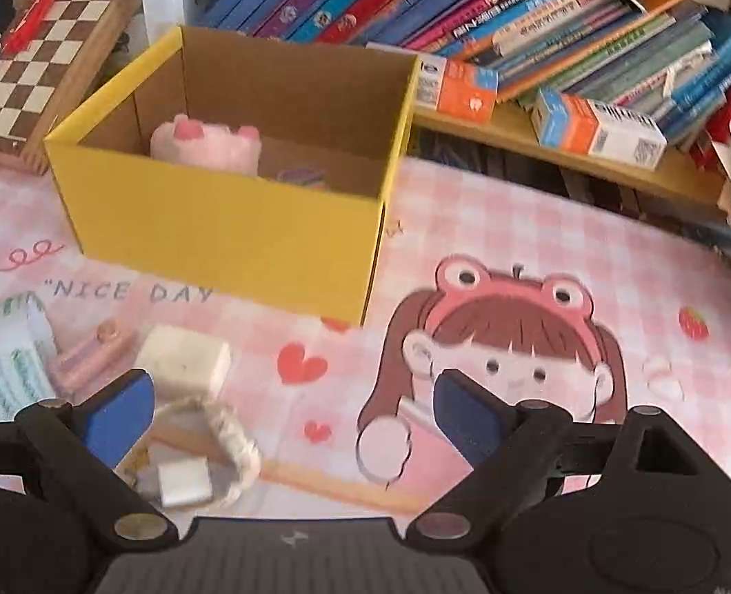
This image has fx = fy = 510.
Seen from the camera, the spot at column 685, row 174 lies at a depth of 0.502 m.
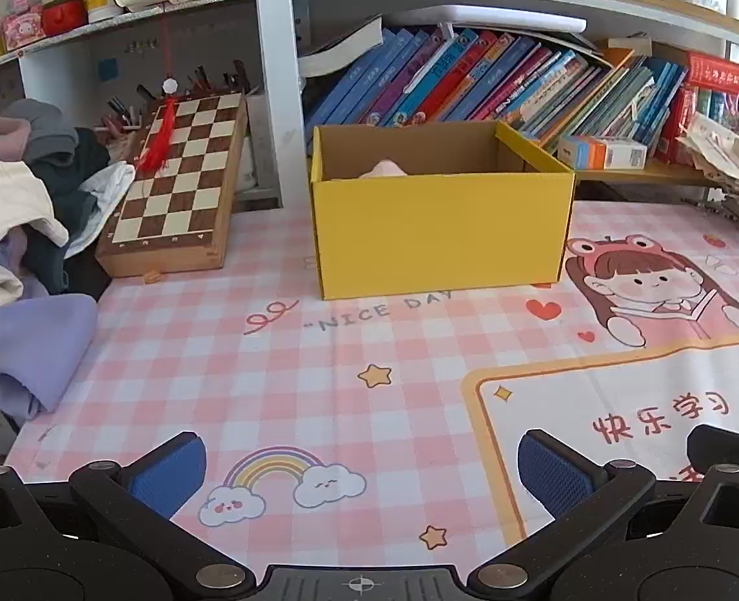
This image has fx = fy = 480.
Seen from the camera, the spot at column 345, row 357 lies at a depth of 0.388 m.
